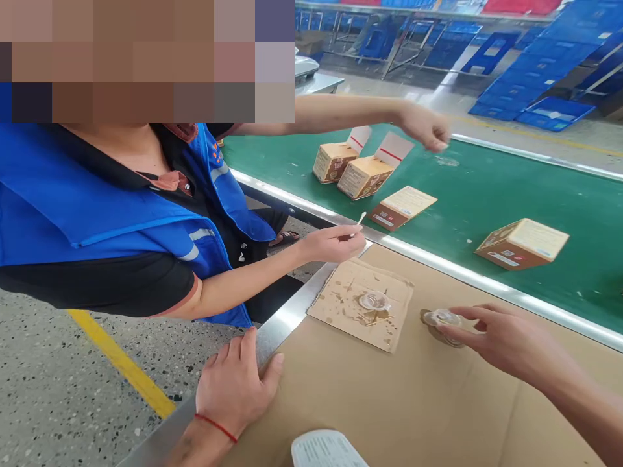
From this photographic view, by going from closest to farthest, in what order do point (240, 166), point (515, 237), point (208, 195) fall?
point (208, 195), point (515, 237), point (240, 166)

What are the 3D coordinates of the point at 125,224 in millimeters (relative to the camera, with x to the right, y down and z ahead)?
(-165, -11, 153)

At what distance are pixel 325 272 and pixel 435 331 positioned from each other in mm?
215

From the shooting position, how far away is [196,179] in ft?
0.93

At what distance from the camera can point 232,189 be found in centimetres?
40.0

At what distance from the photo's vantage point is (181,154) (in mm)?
248

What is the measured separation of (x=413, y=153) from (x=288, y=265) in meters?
0.68

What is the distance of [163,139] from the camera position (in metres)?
0.22

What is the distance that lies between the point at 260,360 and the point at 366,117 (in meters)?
0.58

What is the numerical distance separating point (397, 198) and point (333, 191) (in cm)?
15.6

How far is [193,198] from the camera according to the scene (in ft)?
0.90

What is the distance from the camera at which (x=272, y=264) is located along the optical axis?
1.098 ft

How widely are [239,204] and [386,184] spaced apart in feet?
1.36

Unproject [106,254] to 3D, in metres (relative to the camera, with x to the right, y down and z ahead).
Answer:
(-0.177, 0.024, 0.144)

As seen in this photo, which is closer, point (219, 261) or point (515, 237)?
point (219, 261)

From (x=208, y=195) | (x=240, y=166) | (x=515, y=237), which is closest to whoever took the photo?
(x=208, y=195)

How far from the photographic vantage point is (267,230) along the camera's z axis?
68.3 cm

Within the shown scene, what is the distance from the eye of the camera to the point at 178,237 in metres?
0.22

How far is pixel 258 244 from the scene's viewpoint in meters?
0.59

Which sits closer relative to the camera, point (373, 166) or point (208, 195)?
point (208, 195)

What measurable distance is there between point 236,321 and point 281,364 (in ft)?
0.81

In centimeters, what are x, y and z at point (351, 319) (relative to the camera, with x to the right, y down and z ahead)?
(6.3, 19.3, 37.1)
